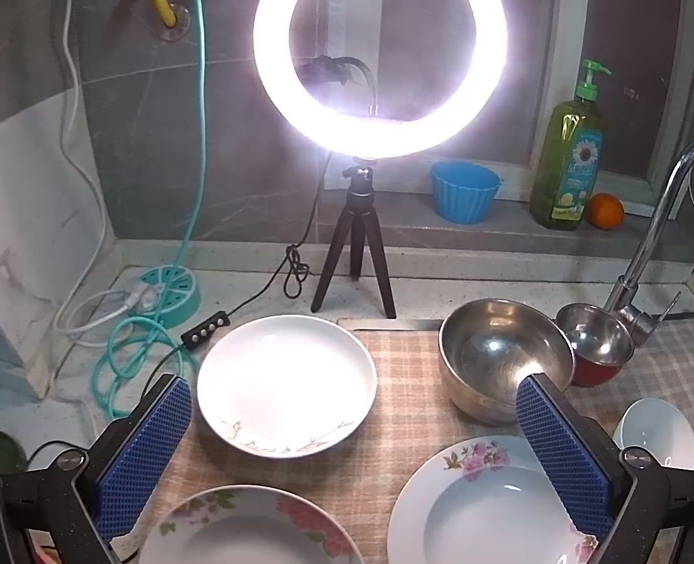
Operator: Relative to the camera, is the large steel bowl seen at (504, 355) farther off than the tripod seen at (360, 221)?
A: Yes B: No
Robot: B
Operator: What is the direct line distance between the small red-sided steel bowl seen at (595, 343) and the white bowl seen at (658, 430)?
A: 32.2 cm B: 14.9 cm C: 69.6 cm
Robot: B
Operator: For this image, is the camera closer to the small red-sided steel bowl seen at (595, 343) or not, when compared with the teal power hub seen at (171, 295)?
A: No B: Yes
Robot: B
